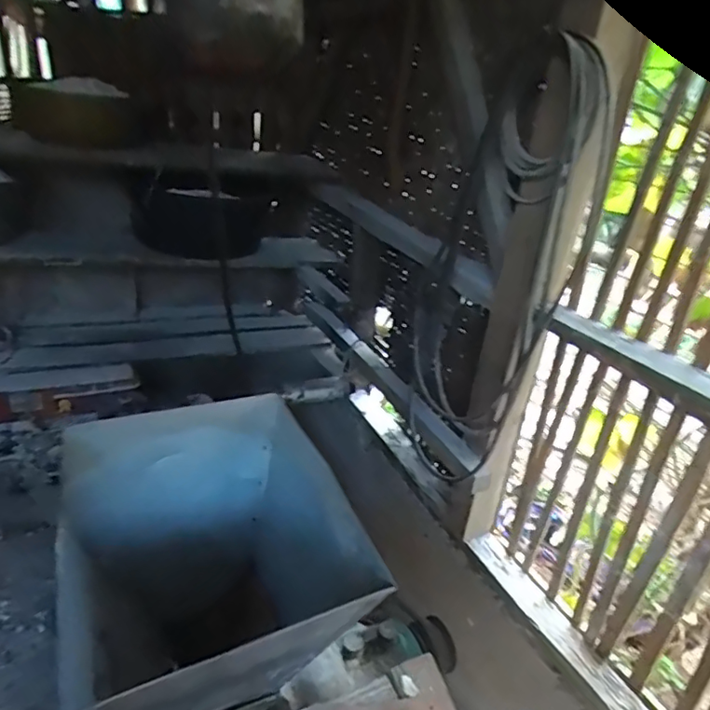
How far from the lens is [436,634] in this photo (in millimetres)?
766

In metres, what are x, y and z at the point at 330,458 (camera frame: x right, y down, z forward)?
(-0.079, 0.331, 1.756)

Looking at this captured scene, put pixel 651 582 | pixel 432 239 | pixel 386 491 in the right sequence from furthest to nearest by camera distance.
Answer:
pixel 386 491
pixel 432 239
pixel 651 582

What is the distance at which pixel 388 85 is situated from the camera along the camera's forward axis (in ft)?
4.413

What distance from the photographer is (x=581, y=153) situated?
844 mm

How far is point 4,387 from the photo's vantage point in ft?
5.219

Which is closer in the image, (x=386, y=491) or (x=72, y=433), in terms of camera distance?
(x=72, y=433)

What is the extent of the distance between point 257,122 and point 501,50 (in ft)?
3.092

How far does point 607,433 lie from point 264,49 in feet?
2.771

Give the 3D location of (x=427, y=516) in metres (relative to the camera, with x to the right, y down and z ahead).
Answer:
(0.198, 0.444, 1.515)

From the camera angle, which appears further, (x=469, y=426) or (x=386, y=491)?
(x=386, y=491)

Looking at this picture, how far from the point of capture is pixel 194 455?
1.923ft

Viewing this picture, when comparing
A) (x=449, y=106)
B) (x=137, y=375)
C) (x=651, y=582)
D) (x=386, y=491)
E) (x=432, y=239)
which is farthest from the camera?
(x=137, y=375)

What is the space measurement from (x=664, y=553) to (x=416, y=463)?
0.674 meters

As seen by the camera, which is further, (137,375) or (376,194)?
(137,375)

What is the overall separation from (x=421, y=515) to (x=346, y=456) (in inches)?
13.29

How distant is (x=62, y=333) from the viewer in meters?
1.780

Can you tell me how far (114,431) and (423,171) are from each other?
1052 mm

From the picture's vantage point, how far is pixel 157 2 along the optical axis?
1599 millimetres

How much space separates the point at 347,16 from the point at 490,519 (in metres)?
1.319

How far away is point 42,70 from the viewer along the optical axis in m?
1.437

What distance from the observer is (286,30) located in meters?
0.594

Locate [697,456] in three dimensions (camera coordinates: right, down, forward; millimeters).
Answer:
(550, 162, 885)
